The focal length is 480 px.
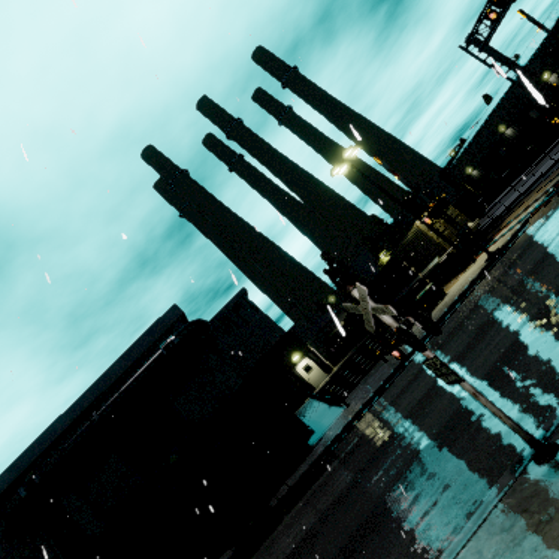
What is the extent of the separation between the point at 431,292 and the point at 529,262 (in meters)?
11.0

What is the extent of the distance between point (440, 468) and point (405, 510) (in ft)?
3.21

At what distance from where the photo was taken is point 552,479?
5.15m

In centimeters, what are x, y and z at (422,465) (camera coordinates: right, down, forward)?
(281, 376, 966)

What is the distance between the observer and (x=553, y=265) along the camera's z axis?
1388 centimetres

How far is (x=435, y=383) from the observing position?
1439 centimetres

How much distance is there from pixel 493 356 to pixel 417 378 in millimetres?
5856

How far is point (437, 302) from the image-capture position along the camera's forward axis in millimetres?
27702

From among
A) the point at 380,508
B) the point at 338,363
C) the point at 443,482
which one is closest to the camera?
the point at 443,482

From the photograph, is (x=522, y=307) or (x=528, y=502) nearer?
(x=528, y=502)

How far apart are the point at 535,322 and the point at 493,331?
2.55m

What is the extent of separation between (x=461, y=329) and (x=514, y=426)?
12686 mm

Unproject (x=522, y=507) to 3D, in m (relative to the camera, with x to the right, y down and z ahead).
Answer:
(2.53, 2.42, 5.16)

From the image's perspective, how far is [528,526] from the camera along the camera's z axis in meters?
4.81

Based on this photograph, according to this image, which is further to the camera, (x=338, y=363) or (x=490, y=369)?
(x=338, y=363)

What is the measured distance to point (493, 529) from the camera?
17.2 feet

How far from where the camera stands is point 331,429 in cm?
2405

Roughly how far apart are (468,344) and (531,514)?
34.1 feet

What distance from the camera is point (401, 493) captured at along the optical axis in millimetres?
9337

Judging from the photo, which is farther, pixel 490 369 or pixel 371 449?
pixel 371 449

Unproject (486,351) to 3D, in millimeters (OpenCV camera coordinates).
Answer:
(5136, 1882, 12488)

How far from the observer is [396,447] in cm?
1229

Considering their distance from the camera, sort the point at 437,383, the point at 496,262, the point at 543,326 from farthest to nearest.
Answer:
the point at 496,262 > the point at 437,383 > the point at 543,326
